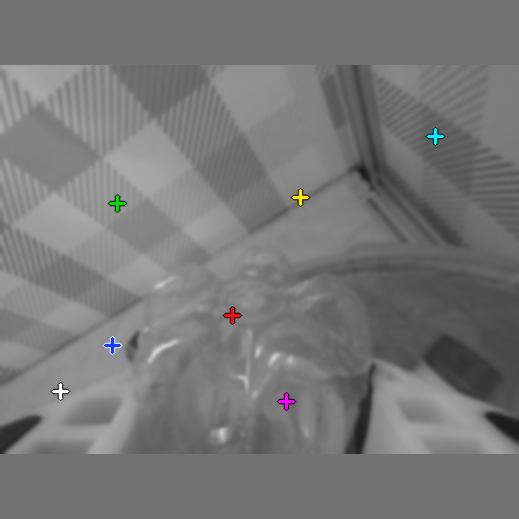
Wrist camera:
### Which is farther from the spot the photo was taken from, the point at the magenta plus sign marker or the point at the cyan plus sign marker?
point at the cyan plus sign marker

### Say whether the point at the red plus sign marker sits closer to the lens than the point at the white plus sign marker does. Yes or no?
yes

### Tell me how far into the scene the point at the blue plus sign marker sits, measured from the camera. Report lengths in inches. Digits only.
24.1

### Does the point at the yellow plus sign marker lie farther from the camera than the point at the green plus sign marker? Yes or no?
yes

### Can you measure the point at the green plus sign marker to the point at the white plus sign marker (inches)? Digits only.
15.8

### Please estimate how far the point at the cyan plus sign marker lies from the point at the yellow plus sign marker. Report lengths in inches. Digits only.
10.2

